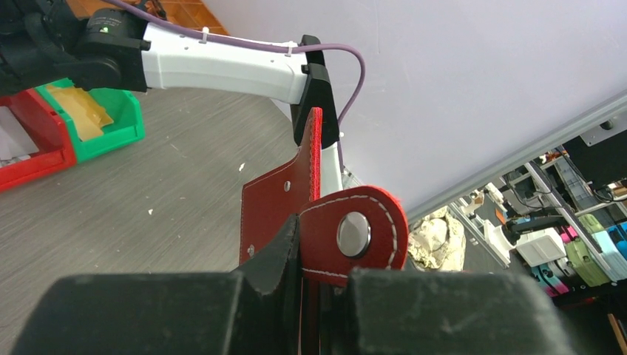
distance camera the holder at pixel x=277, y=200 -> 174 millimetres
So which is further, the spot at x=526, y=245 or the spot at x=177, y=67? -> The spot at x=526, y=245
Is the spot at x=432, y=148 nearer the camera than the spot at x=572, y=251, or is it the reverse? -> The spot at x=432, y=148
does the camera sit more than 40 millimetres from the spot at x=361, y=232
(yes/no) -> Yes
Given 100 millimetres, is the spot at x=368, y=254 nearer the camera than that? (yes/no) -> Yes
Need depth of the spot at x=222, y=108 from the camera. -> 785 millimetres
